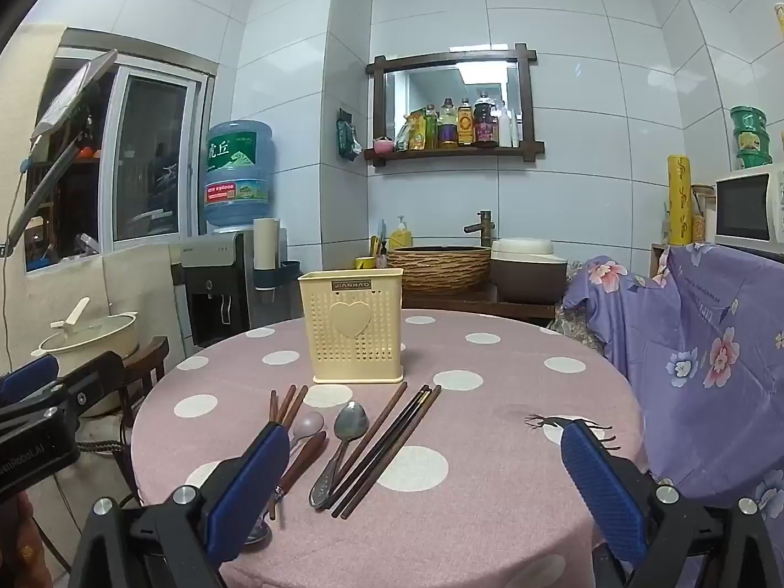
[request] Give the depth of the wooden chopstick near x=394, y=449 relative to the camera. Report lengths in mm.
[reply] 324 millimetres
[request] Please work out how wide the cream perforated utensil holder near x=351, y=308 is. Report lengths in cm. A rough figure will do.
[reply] 13 centimetres
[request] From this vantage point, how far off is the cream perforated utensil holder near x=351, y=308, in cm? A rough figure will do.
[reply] 44 centimetres
